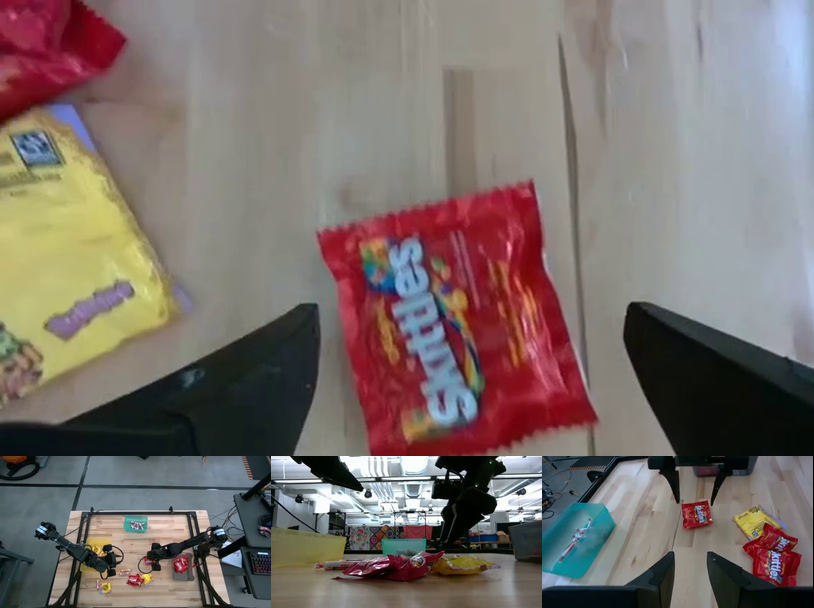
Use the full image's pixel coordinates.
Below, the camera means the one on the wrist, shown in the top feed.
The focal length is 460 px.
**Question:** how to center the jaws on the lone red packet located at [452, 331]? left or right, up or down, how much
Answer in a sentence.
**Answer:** Adjust 0.3 inches left and 0.7 inches down.

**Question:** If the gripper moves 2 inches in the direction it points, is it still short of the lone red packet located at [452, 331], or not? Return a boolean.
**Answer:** false

